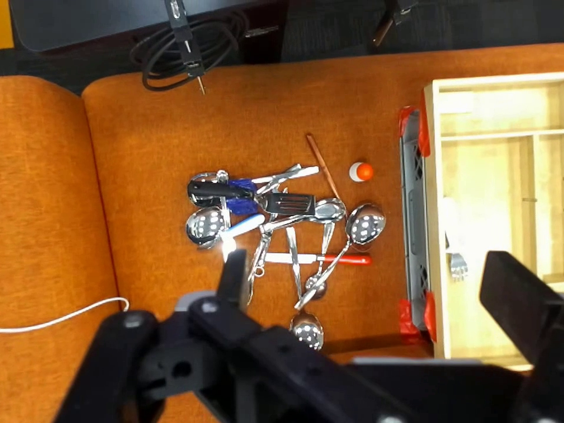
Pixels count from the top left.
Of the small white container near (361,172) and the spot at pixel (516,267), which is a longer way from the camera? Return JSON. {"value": "small white container near (361,172)"}
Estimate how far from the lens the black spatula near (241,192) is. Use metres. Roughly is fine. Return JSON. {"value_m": 0.74}
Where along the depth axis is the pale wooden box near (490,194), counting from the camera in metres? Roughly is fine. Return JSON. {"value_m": 0.67}
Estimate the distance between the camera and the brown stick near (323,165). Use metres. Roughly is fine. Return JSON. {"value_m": 0.76}
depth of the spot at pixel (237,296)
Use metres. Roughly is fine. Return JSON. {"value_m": 0.13}
